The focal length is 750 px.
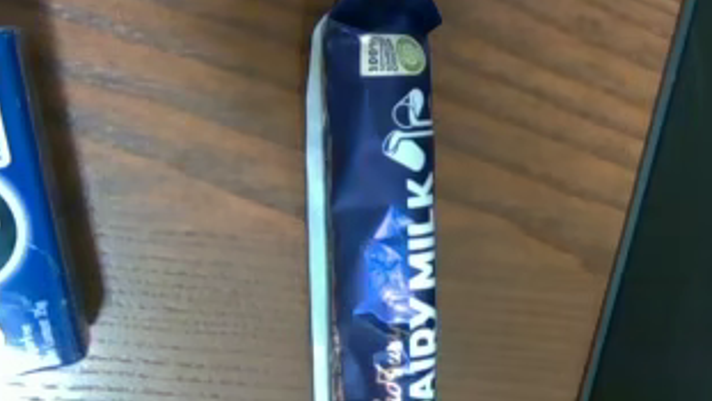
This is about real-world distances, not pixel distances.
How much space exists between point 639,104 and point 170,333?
16.1cm

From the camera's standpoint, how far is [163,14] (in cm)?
19.8

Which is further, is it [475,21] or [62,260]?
[475,21]

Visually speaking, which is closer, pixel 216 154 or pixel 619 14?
pixel 216 154

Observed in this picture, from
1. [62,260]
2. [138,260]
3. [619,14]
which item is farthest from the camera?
[619,14]

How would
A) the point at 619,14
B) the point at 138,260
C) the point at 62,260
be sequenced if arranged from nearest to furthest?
the point at 62,260
the point at 138,260
the point at 619,14

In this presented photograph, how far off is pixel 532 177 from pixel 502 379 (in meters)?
0.068

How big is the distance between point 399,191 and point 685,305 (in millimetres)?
95

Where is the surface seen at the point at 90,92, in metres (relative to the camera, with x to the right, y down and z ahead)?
(-0.063, -0.026, 0.197)

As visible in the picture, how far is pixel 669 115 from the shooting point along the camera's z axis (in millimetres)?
235

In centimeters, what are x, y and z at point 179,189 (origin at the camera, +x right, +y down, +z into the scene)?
(-4.5, -0.3, 20.6)

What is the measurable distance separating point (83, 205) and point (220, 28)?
5.6cm

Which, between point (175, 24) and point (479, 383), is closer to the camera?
point (175, 24)

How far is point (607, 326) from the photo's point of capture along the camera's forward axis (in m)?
0.245

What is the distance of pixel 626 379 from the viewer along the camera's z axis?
0.755ft

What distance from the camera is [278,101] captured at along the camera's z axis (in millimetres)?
209

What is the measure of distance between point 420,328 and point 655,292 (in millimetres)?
81

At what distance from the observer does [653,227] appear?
23.1 cm

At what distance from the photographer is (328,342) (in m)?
0.209

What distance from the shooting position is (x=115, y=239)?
0.671 ft

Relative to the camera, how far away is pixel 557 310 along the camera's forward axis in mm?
242

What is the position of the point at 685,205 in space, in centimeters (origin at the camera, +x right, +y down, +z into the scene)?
(10.2, 0.1, 21.8)

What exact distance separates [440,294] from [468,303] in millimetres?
10
